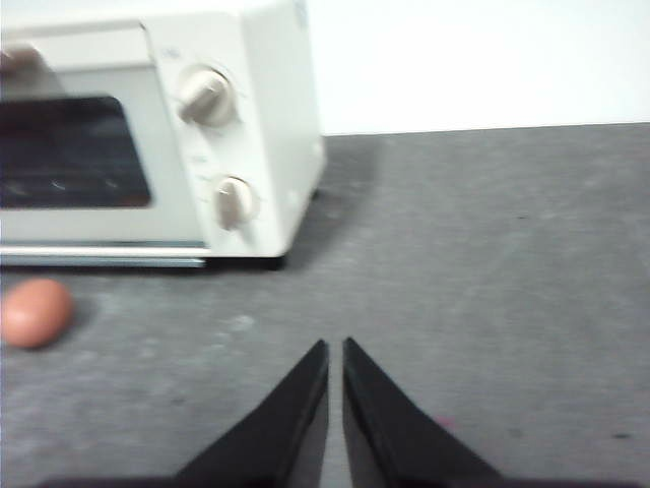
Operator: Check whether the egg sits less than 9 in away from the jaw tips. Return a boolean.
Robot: False
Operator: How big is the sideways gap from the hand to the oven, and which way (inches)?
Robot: Just about 4.7 in left.
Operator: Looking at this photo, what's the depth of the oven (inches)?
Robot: The oven sits about 12.8 in away.
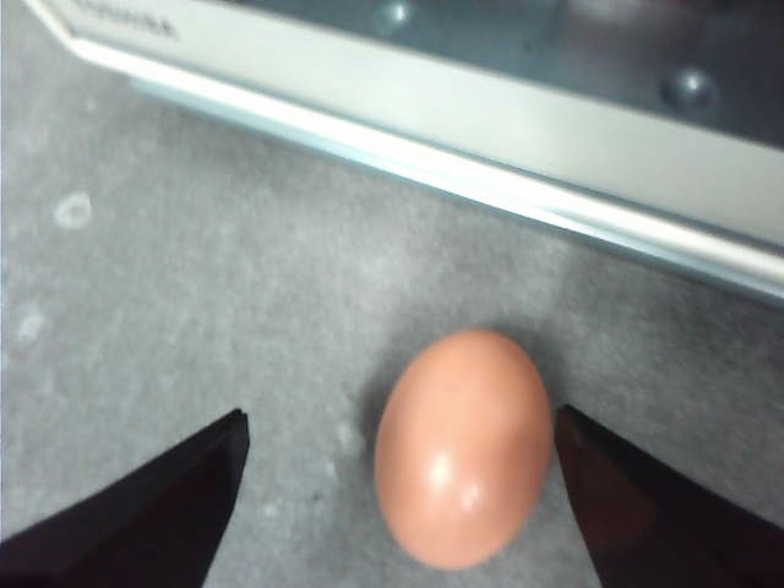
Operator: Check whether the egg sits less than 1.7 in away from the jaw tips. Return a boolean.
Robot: True
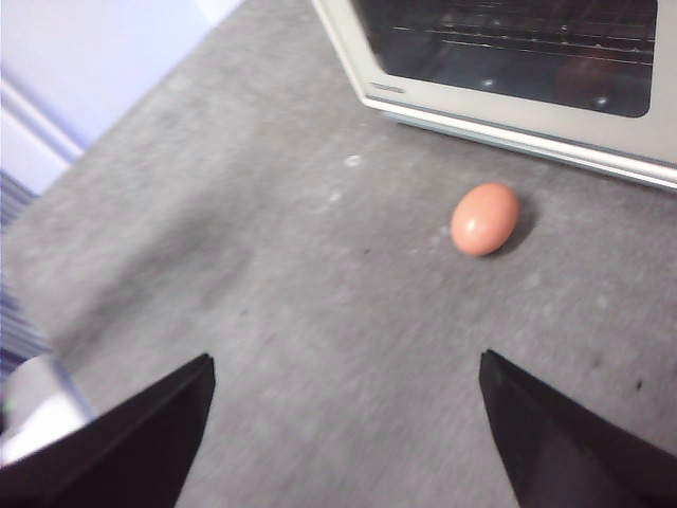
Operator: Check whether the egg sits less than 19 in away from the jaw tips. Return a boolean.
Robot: True
